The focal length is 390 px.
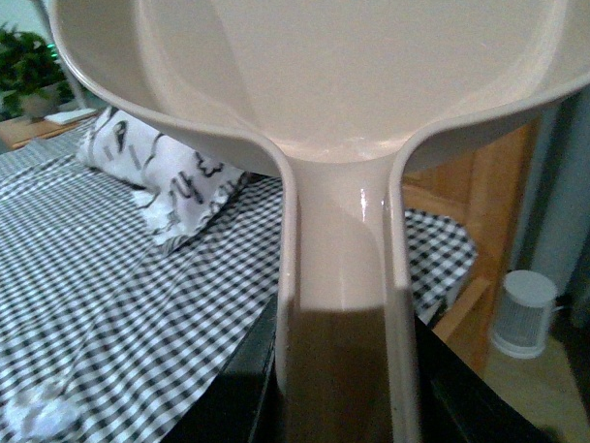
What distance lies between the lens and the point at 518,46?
15.9 centimetres

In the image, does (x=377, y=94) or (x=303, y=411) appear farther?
(x=377, y=94)

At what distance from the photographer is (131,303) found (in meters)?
0.561

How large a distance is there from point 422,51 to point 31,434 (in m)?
0.489

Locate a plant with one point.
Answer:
(24, 68)

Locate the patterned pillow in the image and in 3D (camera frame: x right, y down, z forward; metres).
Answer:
(150, 160), at (-0.279, -0.118, 0.752)

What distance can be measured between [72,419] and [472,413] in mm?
462

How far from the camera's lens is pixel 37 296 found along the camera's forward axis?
0.605 m

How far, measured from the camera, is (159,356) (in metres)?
0.469

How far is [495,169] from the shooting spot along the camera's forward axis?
1.935ft

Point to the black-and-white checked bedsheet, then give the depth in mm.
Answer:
(116, 281), 611 mm

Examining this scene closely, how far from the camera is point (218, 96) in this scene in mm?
177

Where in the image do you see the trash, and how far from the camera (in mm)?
(34, 415), 407 mm

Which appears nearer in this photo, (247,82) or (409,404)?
(409,404)

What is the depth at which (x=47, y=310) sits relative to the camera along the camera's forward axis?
0.569 meters

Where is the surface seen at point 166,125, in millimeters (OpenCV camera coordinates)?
(-34, -25, 103)

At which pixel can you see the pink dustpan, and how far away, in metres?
(320,68), 0.171 metres

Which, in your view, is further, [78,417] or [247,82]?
[78,417]

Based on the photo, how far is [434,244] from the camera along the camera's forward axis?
644mm

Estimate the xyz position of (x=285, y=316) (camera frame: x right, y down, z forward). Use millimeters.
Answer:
(-2, 19, 79)

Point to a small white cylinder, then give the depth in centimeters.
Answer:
(526, 310), 117.8 centimeters

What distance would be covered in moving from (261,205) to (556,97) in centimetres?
69.1

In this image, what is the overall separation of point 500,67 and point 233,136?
0.413ft
